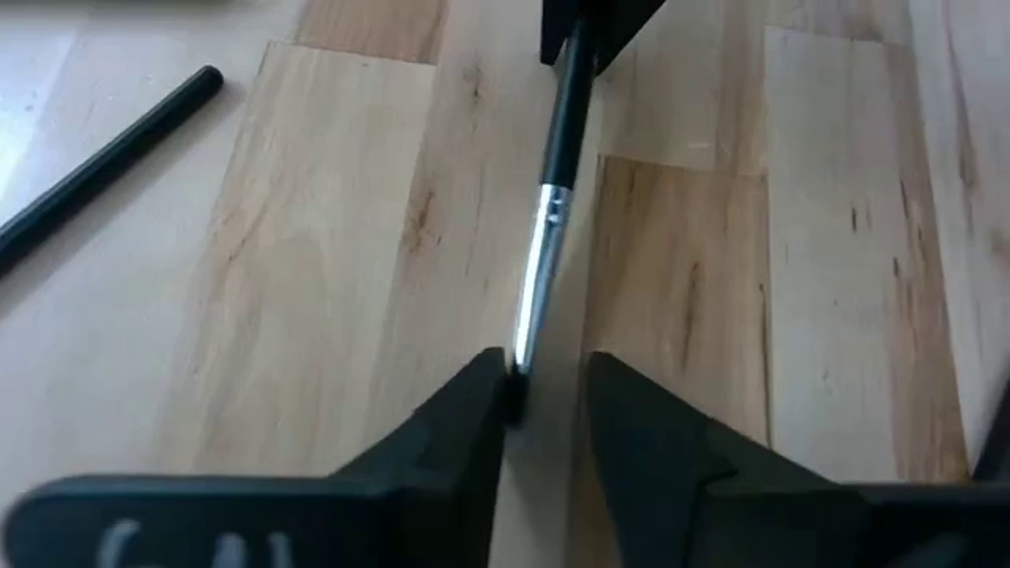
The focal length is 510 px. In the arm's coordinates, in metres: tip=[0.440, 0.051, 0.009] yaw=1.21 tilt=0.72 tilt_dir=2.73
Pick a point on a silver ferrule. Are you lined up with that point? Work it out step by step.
Silver ferrule: pixel (556, 196)
Spot straight below the gripper: (554, 378)
Error right in the picture ≈ -0.001 m
Error up in the picture ≈ 0.034 m
Picture right, in the arm's axes = (cos(yaw), sin(yaw)) = (cos(1.21), sin(1.21)) = (0.353, 0.936)
Picture up, in the arm's axes = (-sin(yaw), cos(yaw)) = (-0.936, 0.353)
Move = error right * picture right + error up * picture up = -0.001 * (0.353, 0.936) + 0.034 * (-0.936, 0.353) = (-0.032, 0.011) m
Target = tip + move = (0.440, 0.051) + (-0.032, 0.011) = (0.408, 0.062) m
Length of the move = sqrt((-0.032)^2 + 0.011^2) = 0.034 m
Lined up (within 0.02 m)? 0.034 >= 0.02, so no
